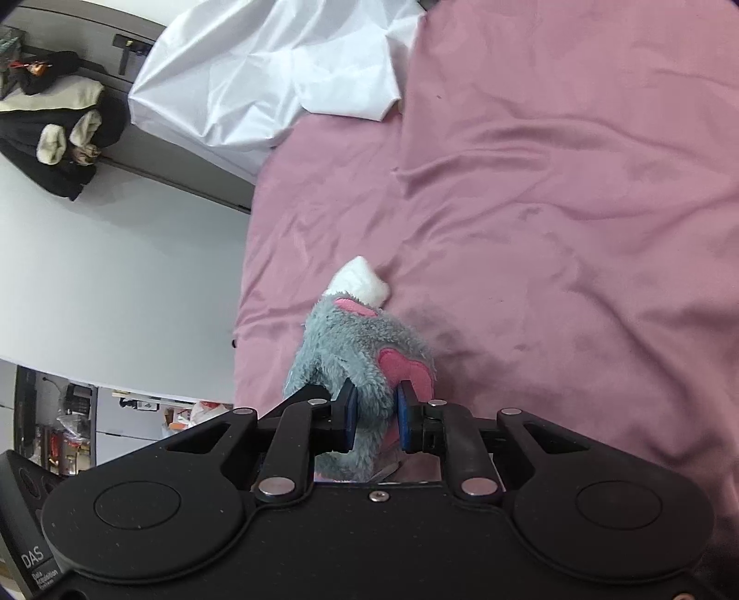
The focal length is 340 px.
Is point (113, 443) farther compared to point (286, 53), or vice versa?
point (113, 443)

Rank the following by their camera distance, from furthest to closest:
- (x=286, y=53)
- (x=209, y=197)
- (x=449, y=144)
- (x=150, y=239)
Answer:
1. (x=209, y=197)
2. (x=150, y=239)
3. (x=286, y=53)
4. (x=449, y=144)

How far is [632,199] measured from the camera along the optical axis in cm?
13.6

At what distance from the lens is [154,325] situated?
1.165 metres

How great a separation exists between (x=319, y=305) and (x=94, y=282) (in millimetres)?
1367

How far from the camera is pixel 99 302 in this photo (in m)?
1.013

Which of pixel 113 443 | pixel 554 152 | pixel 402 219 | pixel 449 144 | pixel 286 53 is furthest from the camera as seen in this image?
pixel 113 443

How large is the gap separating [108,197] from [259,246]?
118.0 cm

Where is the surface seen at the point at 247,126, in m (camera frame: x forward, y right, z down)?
(0.534, -0.237, -0.322)

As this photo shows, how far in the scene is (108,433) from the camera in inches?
66.32

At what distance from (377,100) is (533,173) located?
0.208 metres

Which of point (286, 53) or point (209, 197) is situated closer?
point (286, 53)

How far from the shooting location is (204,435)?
7.7cm

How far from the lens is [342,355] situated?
5.65 inches

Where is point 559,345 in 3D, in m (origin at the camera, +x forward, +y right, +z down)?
(0.160, 0.093, 0.021)

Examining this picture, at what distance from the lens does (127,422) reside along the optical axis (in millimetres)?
1806

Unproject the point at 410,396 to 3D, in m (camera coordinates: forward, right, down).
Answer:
(0.117, 0.011, 0.032)

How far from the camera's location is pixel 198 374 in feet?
4.134

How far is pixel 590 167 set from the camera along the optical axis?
0.526 feet

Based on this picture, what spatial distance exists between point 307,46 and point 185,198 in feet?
3.882

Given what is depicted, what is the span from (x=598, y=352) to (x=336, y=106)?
1.343ft

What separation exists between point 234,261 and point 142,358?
24.56 inches

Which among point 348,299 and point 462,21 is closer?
point 348,299
